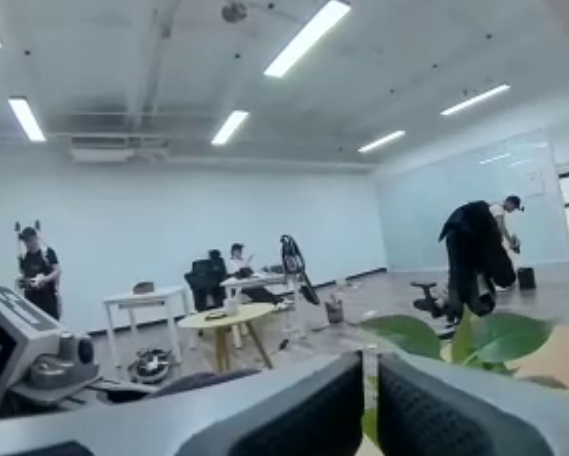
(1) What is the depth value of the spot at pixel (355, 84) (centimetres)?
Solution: It's 468.4 centimetres away.
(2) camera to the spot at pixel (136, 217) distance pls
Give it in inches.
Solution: The camera is 206.0 inches from the spot at pixel (136, 217).
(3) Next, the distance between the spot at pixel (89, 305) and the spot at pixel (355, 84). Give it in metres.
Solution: I get 5.643 metres.
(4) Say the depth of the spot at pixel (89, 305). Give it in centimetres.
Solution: Roughly 484.7 centimetres from the viewpoint.
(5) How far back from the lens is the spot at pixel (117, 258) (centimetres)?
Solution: 507.0 centimetres, roughly.
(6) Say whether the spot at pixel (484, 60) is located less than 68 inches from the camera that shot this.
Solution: no
